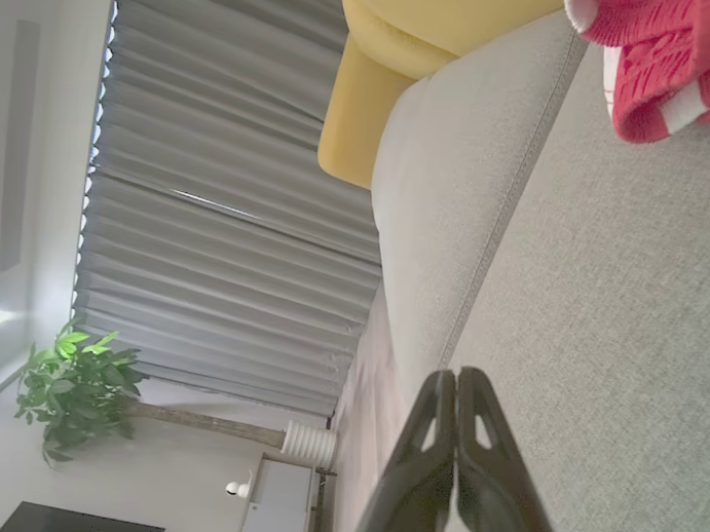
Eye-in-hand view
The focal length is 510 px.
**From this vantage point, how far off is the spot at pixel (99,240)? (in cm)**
About 400.2 centimeters.

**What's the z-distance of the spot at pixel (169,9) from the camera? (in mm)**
The depth is 3569 millimeters.

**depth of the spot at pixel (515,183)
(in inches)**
That's 21.8 inches.

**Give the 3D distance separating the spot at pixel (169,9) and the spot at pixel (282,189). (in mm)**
I'd say 1218 millimeters.

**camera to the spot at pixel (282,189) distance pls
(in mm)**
Maybe 3822 millimeters.

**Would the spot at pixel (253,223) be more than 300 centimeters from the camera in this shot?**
Yes.

